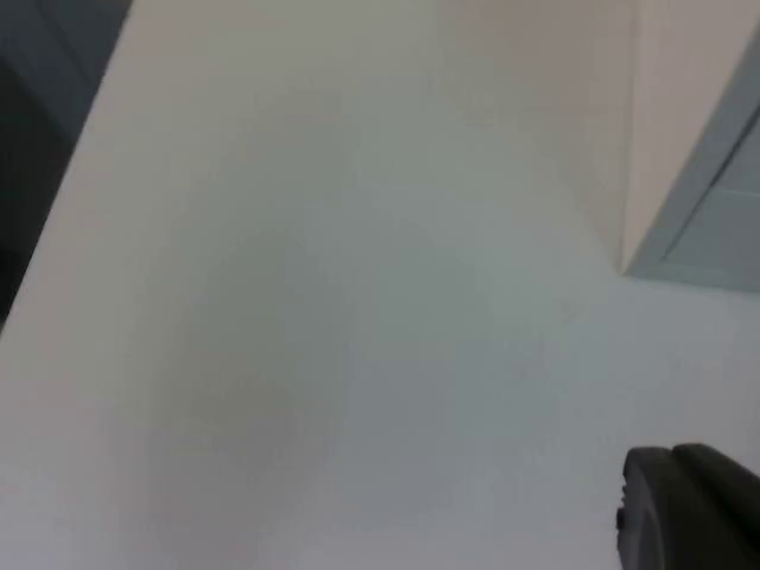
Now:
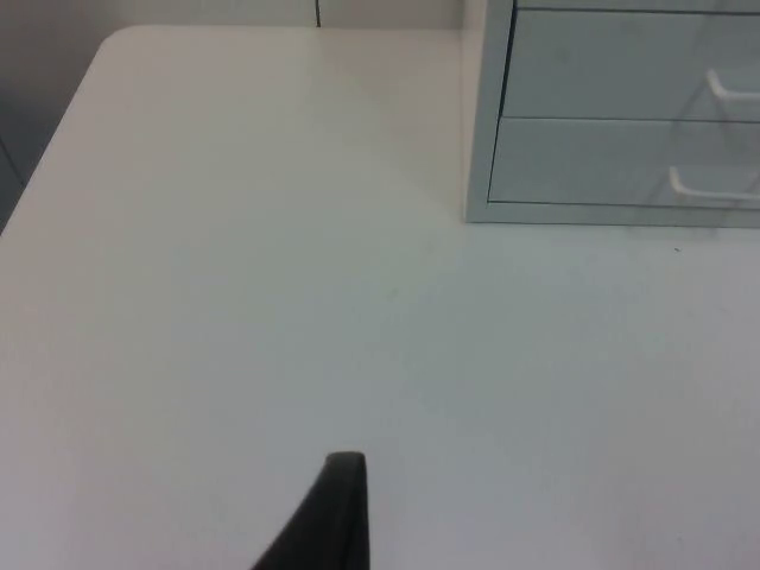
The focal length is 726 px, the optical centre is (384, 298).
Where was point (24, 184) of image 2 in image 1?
[91, 75]
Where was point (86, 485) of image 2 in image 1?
out of view
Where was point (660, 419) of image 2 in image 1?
out of view
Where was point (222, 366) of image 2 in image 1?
[296, 466]
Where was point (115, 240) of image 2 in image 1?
[179, 257]
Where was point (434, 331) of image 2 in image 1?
[562, 450]
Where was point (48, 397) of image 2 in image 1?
[95, 483]
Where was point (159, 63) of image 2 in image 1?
out of view
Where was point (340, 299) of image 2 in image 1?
[446, 383]
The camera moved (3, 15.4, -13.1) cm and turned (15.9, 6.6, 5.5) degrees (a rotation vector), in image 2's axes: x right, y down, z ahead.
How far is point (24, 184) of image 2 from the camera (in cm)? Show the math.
Same point in image 1: (91, 75)
Lens distortion: small
Corrected for the turn = (91, 75) rotated by (-15.9, -6.6, -5.5) degrees = (-8, 310)
Parallax in y = 310 - 184 = 126 px
Pixels from centre = 310 - 298 = 12 px
Depth = (focal length · move down - pixels from centre · move ahead) / parallax = (726 · 15.4 - 12 · (-13.1)) / 126 = (11180.4 - (-157.2)) / 126 = 11337.6 / 126 = 90.0 cm
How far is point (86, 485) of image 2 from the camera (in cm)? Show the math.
Same point in image 1: out of view, so can't triangulate
Depth ≈ 42.2 cm
